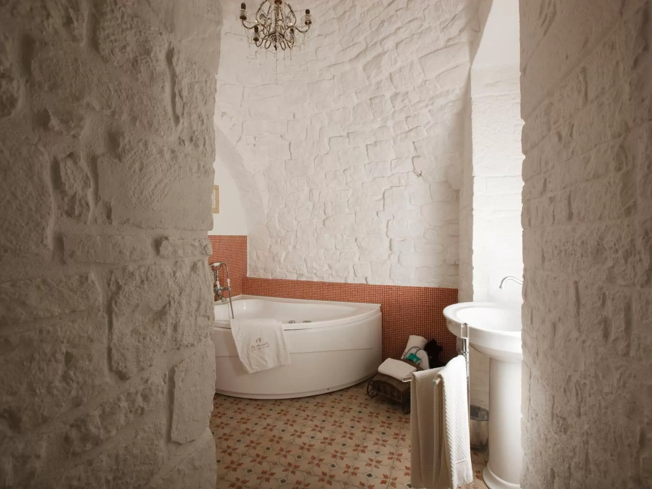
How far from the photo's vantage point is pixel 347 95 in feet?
11.1

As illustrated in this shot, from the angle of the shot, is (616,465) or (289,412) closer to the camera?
(616,465)

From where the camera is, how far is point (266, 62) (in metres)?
3.36

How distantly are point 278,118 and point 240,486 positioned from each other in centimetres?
305

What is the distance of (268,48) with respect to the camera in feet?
9.59

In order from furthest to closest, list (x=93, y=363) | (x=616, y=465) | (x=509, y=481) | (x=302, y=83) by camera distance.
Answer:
(x=302, y=83), (x=509, y=481), (x=616, y=465), (x=93, y=363)

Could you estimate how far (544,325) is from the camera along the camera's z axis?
4.13 feet

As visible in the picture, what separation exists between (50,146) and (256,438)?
237 centimetres

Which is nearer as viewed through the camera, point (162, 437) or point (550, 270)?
point (162, 437)

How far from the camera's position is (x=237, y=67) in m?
3.32

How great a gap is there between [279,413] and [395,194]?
7.08 ft

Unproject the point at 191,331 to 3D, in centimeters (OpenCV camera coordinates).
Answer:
(-33, 21, 90)

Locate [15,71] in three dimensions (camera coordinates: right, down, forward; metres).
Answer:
(-0.45, -0.25, 0.53)

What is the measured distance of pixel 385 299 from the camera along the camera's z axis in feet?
12.2

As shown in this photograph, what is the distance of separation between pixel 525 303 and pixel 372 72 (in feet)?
7.93

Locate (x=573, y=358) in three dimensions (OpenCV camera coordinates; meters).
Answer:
(0.66, 0.31, 1.02)

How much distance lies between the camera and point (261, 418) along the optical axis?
2738 mm

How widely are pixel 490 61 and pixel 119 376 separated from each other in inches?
119

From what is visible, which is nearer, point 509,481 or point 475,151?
point 509,481

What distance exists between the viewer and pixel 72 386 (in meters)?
0.62

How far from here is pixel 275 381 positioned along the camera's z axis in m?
3.03

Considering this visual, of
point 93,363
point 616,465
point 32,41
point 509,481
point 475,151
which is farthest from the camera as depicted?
point 475,151

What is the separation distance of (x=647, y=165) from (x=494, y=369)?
1629mm
